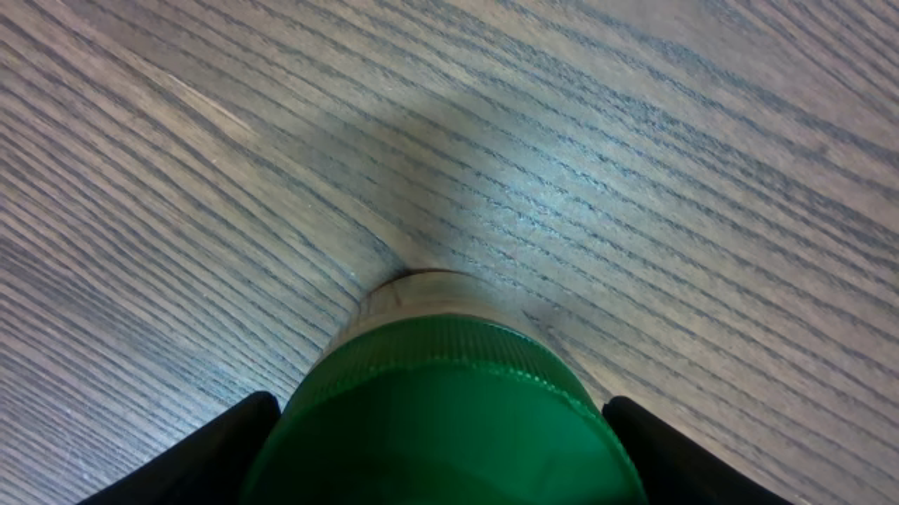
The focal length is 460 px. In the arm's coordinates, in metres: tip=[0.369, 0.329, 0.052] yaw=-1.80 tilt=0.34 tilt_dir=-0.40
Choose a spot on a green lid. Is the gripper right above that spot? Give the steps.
Green lid: at (441, 414)
Spot straight below the gripper: (444, 417)
Offset right in the image ≈ -0.002 m
Offset up in the image ≈ 0.014 m
Image right, in the arm's axes = (cos(yaw), sin(yaw)) = (cos(-1.80), sin(-1.80)) = (-0.227, -0.974)
Image up, in the arm's axes = (-sin(yaw), cos(yaw)) = (0.974, -0.227)
Move = offset right × image right + offset up × image up = -0.002 × (-0.227, -0.974) + 0.014 × (0.974, -0.227) = (0.014, -0.001) m
Goal = tip + move = (0.369, 0.329) + (0.014, -0.001) = (0.383, 0.328) m
Length of the move = √(0.014² + (-0.001)²) = 0.014 m
Lined up (within 0.02 m)? 0.014 < 0.02, so yes
